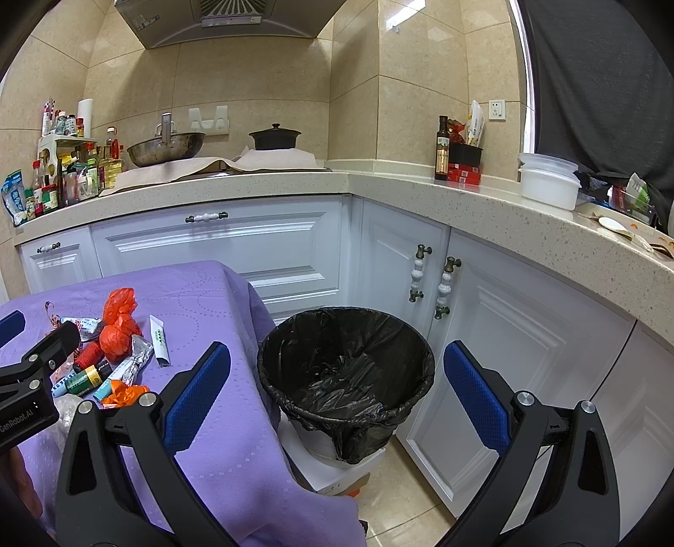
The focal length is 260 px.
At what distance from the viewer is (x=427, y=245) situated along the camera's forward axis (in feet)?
1.552

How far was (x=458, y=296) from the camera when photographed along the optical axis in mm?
415

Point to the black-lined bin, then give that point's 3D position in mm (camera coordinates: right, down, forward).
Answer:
(344, 370), at (13, 196, 488)

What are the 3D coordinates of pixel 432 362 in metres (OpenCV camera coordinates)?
(0.141, 0.136, 0.354)

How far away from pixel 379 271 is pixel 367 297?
11.4cm

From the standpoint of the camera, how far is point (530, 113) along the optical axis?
0.643 meters

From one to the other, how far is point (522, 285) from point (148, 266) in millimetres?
860

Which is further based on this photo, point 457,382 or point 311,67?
point 311,67

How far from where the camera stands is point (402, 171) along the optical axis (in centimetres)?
83.5

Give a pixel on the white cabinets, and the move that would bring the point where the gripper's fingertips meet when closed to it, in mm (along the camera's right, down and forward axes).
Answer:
[485, 319], offset (232, 39, 231)

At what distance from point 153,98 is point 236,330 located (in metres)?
1.256

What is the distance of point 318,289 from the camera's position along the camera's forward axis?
84.4cm

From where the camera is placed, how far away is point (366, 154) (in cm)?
86.0

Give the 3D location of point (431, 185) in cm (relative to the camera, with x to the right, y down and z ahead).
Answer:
(15.7, -14.6, 40.0)

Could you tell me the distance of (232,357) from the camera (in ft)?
0.877

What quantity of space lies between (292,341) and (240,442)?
0.946ft

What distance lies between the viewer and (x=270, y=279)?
771mm

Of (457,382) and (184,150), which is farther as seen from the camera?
(184,150)

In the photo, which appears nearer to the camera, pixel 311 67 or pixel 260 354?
pixel 260 354
